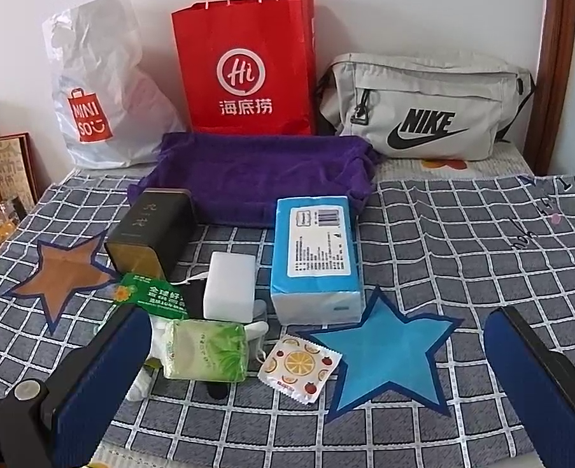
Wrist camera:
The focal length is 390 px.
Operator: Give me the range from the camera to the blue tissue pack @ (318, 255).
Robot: 41.2 centimetres
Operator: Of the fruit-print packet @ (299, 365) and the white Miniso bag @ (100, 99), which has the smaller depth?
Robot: the fruit-print packet
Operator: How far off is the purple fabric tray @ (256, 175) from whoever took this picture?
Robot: 64.3 centimetres
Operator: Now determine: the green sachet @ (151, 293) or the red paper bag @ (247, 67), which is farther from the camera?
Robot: the red paper bag
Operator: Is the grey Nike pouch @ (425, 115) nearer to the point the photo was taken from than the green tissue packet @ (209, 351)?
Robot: no
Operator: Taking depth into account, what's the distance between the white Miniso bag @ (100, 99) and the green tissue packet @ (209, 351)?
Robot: 47.3 centimetres
